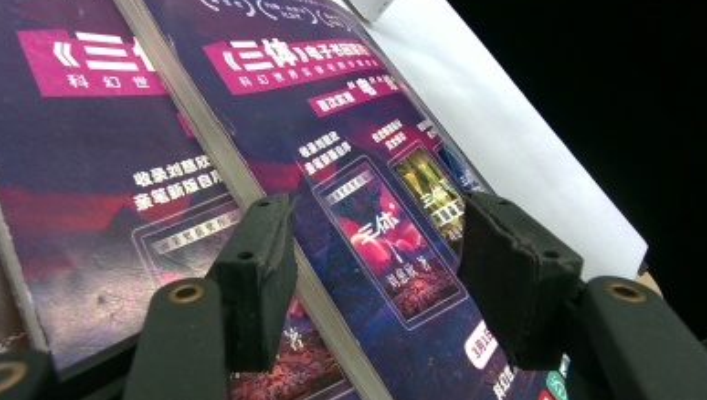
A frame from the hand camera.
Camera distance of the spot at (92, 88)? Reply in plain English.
The estimated depth of the spot at (92, 88) from the camera is 112mm.
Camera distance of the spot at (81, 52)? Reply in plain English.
The estimated depth of the spot at (81, 52) from the camera is 117mm.
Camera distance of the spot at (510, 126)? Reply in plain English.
The estimated depth of the spot at (510, 126) from the camera is 396mm.
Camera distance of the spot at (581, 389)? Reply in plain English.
The estimated depth of the spot at (581, 389) from the camera is 67mm.
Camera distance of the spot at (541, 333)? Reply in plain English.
The estimated depth of the spot at (541, 333) from the camera is 75mm.
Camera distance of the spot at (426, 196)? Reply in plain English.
The estimated depth of the spot at (426, 196) from the camera is 178mm.
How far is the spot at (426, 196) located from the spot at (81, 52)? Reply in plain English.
Measured point to point, the spot at (426, 196) and the spot at (81, 52) are 138mm apart.
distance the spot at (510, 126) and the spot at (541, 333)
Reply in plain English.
The spot at (541, 333) lies at a distance from the spot at (510, 126) of about 357mm.
